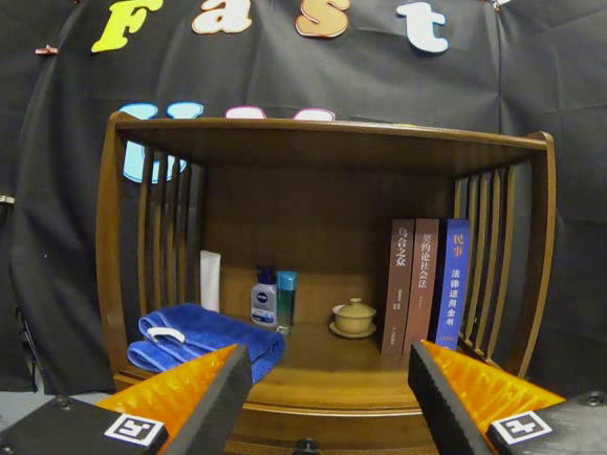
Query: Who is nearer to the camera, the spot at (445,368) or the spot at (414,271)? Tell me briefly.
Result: Pretty sure it's the spot at (445,368).
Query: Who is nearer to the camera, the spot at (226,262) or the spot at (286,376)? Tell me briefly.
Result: Pretty sure it's the spot at (286,376).
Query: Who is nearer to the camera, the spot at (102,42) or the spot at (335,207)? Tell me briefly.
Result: Pretty sure it's the spot at (335,207).
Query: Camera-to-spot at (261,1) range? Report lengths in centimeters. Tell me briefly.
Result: That's 105.5 cm.
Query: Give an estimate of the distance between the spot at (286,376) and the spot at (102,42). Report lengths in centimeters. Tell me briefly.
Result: Approximately 147.5 cm.
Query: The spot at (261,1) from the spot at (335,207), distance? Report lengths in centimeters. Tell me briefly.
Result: approx 105.5 cm
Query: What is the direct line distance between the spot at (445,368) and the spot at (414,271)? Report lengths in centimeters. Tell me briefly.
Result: About 41.2 cm.
